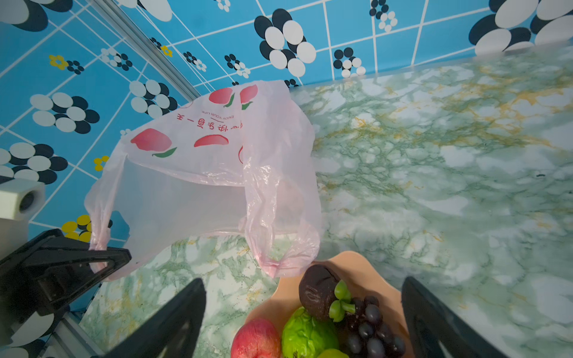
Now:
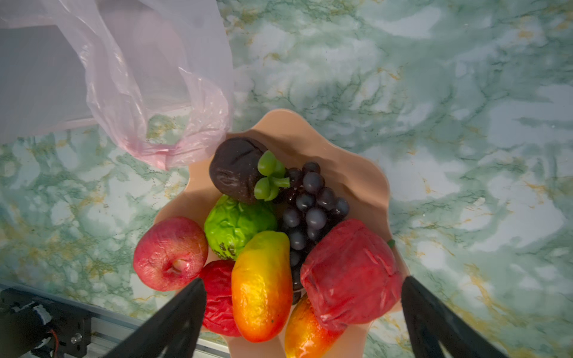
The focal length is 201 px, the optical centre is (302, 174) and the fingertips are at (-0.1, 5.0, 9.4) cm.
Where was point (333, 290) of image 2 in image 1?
out of view
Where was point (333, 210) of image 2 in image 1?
[390, 345]
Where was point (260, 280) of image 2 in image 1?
out of view
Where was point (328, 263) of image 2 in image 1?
out of view
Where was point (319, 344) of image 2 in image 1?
out of view
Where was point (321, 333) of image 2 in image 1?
out of view
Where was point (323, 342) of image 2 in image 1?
out of view
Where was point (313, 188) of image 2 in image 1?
[374, 319]
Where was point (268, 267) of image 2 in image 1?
out of view
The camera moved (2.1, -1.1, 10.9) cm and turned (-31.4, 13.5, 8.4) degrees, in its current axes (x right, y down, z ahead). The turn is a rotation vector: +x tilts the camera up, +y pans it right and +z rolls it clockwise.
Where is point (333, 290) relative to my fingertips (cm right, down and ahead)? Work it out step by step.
Same point in image 1: out of view, so can't triangulate
Depth by eye ≈ 13.3 cm
Right of the camera ≈ 2.1 cm
Down from the camera ≈ 7.3 cm
From the fingertips = (right, down, depth) - fingertips = (2.1, 7.3, 13.3) - (-0.1, 5.0, 9.4) = (2.2, 2.3, 3.9) cm
Would the fingertips close on that exact spot? no
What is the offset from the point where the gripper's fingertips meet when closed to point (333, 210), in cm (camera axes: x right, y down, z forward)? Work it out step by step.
Same point in image 1: (390, 345)
Lens distortion: small, but non-square pixels can throw off triangulation
Depth by eye ≈ 17.8 cm
Right of the camera ≈ 2.7 cm
Down from the camera ≈ 3.0 cm
From the fingertips = (right, down, depth) - fingertips = (2.7, 3.0, 17.8) - (-0.1, 5.0, 9.4) = (2.8, -2.0, 8.4) cm
Would the fingertips close on that exact spot? no
